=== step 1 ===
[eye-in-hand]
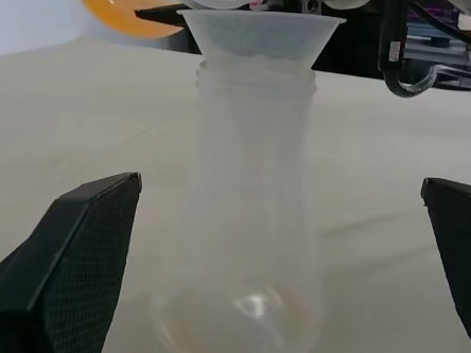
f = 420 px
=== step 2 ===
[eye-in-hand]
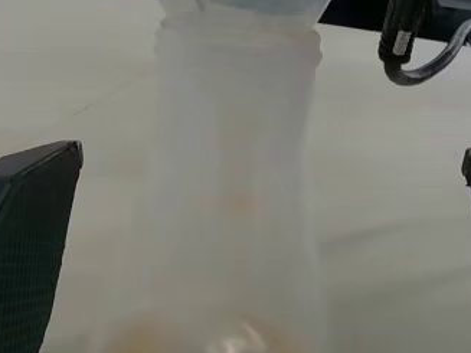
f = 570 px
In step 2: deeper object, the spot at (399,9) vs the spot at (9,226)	the spot at (399,9)
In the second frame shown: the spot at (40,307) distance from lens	0.081 metres
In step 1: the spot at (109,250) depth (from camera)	0.081 metres
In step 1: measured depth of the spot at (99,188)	0.082 metres
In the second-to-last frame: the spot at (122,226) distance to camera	0.091 metres
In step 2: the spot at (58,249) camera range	0.090 metres
